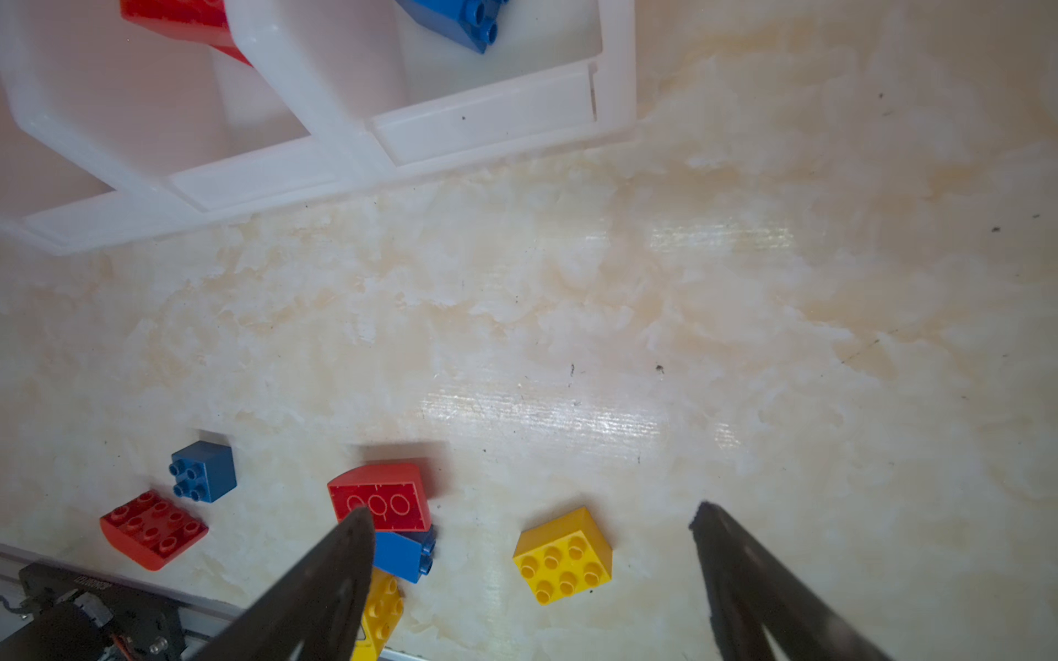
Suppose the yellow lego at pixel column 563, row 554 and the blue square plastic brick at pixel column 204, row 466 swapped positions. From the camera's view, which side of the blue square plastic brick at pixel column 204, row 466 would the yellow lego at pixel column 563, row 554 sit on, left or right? Left.
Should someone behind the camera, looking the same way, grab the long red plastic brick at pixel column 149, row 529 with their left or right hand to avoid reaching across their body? Left.
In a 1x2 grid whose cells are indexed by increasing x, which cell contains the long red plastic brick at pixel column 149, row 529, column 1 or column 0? Column 0.
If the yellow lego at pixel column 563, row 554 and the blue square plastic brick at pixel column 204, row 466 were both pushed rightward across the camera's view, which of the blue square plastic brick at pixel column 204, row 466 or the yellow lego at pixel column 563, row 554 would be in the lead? The yellow lego.
